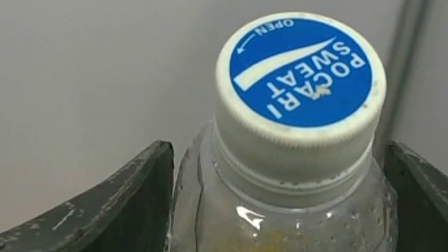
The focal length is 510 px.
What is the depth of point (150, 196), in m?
0.117
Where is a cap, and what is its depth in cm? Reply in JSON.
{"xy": [299, 77], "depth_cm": 9.9}
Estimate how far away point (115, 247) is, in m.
0.094
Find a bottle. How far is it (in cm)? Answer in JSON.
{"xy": [281, 231], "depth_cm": 11.0}
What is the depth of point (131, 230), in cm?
10.3
